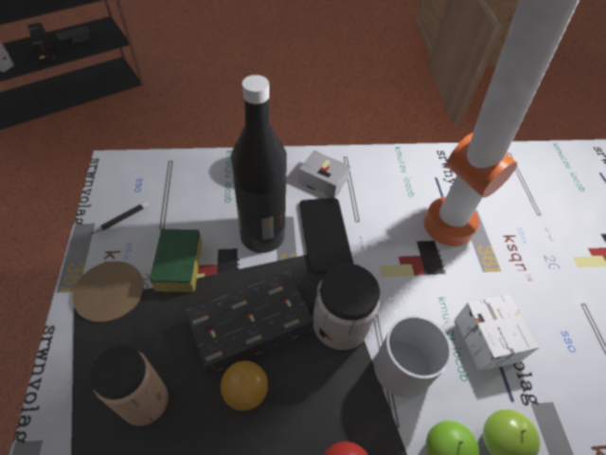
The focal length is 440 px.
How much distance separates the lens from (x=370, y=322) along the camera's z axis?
583mm

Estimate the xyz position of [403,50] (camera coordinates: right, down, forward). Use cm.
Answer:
(60.1, -105.3, 262.5)

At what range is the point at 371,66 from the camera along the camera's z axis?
2.514m

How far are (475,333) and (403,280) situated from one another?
13.6cm

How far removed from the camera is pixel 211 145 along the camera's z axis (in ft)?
6.832

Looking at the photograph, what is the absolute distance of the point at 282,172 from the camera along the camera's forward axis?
594mm

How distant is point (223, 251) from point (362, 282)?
0.258 meters

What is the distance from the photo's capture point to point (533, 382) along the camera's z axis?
620mm

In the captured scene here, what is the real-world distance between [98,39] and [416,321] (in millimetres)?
2181

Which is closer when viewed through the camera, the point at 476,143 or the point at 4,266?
the point at 476,143

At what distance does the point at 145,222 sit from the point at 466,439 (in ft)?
1.892

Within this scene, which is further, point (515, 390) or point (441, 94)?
point (441, 94)

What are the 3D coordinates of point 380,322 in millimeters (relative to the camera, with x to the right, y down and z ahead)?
(116, 143, 662)

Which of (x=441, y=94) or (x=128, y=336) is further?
(x=441, y=94)

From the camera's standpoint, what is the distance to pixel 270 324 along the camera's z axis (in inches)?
24.18

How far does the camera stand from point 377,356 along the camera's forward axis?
608 mm

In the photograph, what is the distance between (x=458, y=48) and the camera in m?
2.147

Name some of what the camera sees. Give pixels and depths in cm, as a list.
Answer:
- bottle (259, 172): 57.2 cm
- sponge (176, 261): 66.6 cm
- box (495, 332): 60.2 cm
- jar (346, 306): 55.1 cm
